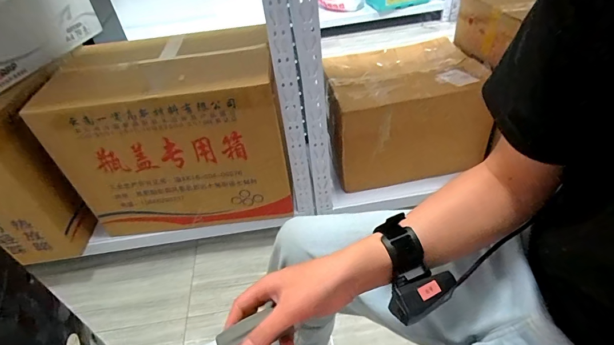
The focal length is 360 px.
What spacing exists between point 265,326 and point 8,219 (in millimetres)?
1053

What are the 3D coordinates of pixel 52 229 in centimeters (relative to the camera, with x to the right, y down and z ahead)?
(-77.1, 17.2, 107.8)

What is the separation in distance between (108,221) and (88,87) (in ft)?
1.352

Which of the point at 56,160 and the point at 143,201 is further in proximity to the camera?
the point at 143,201

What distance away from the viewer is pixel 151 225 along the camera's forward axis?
113.5cm

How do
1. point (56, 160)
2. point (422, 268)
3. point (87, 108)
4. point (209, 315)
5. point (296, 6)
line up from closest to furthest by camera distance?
point (422, 268), point (296, 6), point (87, 108), point (56, 160), point (209, 315)

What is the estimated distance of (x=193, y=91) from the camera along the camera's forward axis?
831 mm

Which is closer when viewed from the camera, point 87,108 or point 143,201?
point 87,108

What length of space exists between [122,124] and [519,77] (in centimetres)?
85.9

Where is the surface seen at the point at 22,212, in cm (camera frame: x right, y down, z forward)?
(-81.1, 11.5, 101.3)

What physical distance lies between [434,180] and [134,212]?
963 millimetres

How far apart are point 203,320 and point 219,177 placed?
0.425m

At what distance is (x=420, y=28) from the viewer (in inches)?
100.79

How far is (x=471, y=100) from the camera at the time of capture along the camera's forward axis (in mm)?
1030

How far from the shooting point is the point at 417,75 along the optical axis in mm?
1098

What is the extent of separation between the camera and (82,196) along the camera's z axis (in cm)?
105.9

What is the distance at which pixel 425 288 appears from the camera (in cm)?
35.6

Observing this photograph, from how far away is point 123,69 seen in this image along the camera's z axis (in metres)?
0.968

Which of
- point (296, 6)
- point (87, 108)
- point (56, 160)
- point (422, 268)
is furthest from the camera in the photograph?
point (56, 160)

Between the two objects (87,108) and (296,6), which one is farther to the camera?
(87,108)

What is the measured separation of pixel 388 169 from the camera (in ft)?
3.734

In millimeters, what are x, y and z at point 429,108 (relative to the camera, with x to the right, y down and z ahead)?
(352, -185, 1021)

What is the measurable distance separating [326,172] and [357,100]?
0.223m
